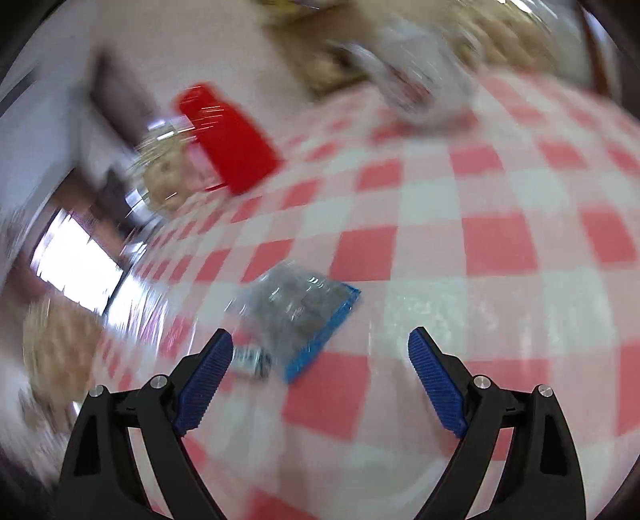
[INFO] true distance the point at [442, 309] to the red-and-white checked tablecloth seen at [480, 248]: 6cm
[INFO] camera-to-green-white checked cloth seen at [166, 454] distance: Not visible
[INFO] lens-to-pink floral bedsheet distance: Can't see any pink floral bedsheet
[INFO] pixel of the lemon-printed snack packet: Lemon-printed snack packet not visible
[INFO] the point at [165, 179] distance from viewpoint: 96cm
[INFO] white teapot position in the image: [416, 84]
